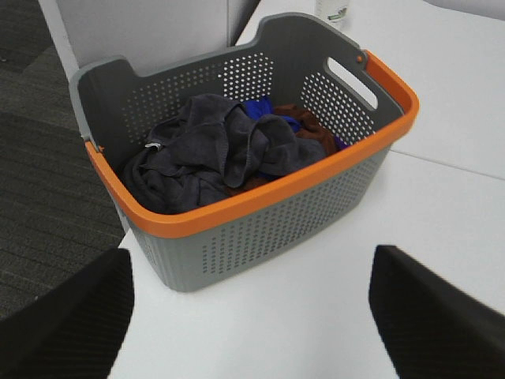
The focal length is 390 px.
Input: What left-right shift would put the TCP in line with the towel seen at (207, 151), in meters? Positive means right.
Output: -0.053
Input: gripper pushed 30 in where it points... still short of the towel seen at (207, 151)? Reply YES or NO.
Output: NO.
